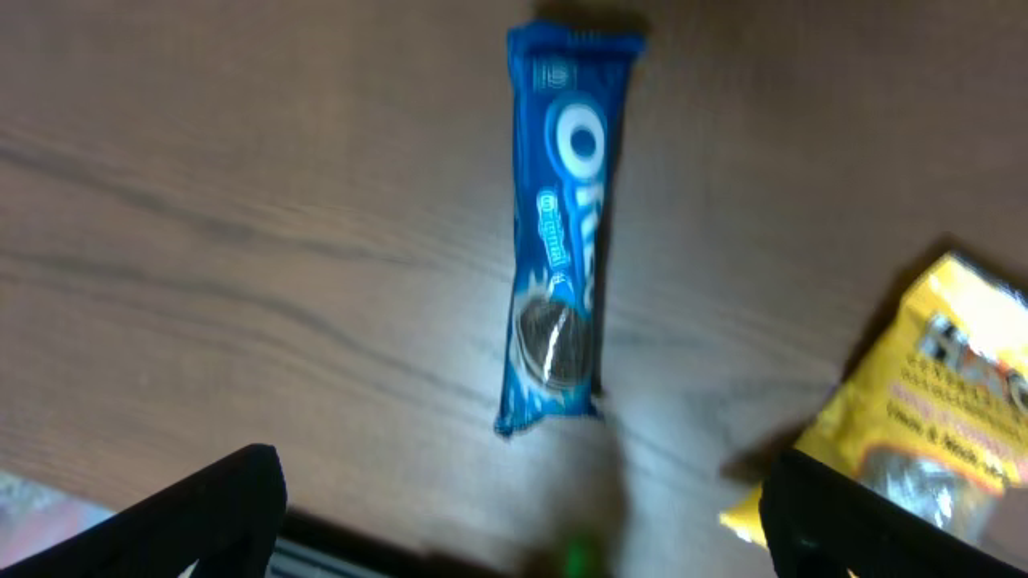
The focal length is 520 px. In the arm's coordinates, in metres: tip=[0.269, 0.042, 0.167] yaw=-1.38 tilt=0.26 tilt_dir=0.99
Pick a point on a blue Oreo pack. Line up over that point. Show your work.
Blue Oreo pack: at (561, 241)
Where the gripper would land: (574, 282)
Error right in the picture ≈ -0.007 m
Error up in the picture ≈ 0.019 m
Picture right, in the arm's axes = (cos(yaw), sin(yaw)) = (cos(-1.38), sin(-1.38)) = (0.190, -0.982)
Picture up, in the arm's axes = (-sin(yaw), cos(yaw)) = (0.982, 0.190)
Move = error right × picture right + error up × picture up = -0.007 × (0.190, -0.982) + 0.019 × (0.982, 0.190) = (0.017, 0.010) m
Target = tip + move = (0.269, 0.042) + (0.017, 0.010) = (0.286, 0.052) m
Length of the move = √(0.017² + 0.010²) = 0.01972 m
Lined up before moving (within 0.02 m)? 0.01972 < 0.02, so yes
